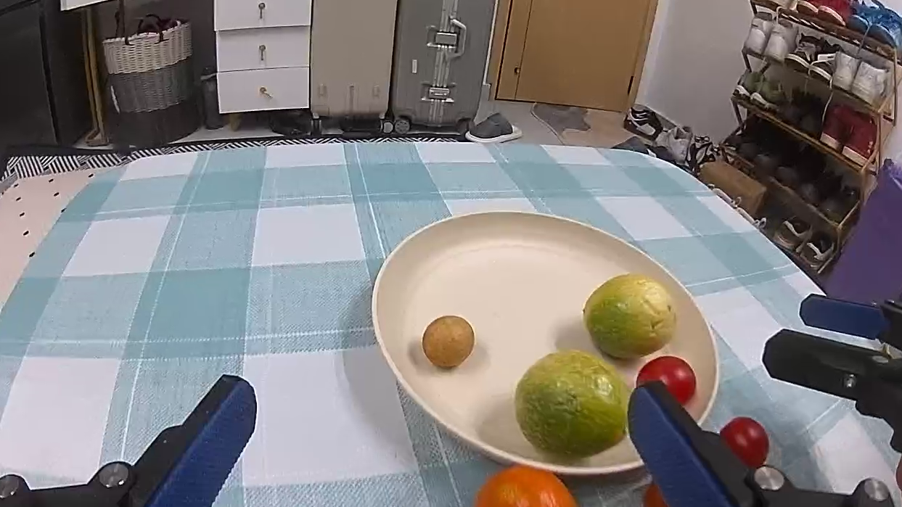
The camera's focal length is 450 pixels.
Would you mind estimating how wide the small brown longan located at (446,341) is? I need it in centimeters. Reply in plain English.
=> The small brown longan located at (446,341) is roughly 2.6 centimeters across.
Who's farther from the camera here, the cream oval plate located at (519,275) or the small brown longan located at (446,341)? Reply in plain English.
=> Seen from the camera, of the cream oval plate located at (519,275) and the small brown longan located at (446,341) the further one is the cream oval plate.
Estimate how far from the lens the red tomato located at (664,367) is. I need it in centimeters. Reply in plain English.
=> The red tomato located at (664,367) sits 20.0 centimeters from the camera.
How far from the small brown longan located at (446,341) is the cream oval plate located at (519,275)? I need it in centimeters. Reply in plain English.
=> A straight line from the cream oval plate located at (519,275) to the small brown longan located at (446,341) would be 9.4 centimeters long.
